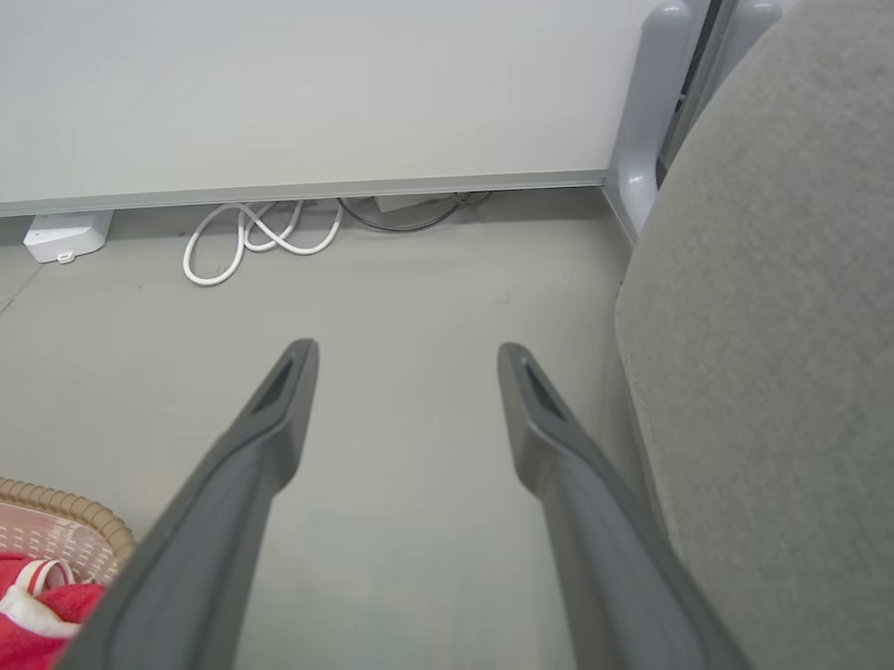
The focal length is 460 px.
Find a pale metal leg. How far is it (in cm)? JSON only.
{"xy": [643, 93], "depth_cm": 43.6}
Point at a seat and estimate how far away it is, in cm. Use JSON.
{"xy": [844, 327], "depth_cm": 12.3}
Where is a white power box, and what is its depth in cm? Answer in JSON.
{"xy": [66, 236], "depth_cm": 58.1}
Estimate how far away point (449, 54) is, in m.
0.417
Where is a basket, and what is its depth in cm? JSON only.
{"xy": [6, 489], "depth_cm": 22.4}
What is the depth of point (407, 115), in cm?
46.2
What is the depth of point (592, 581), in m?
0.061
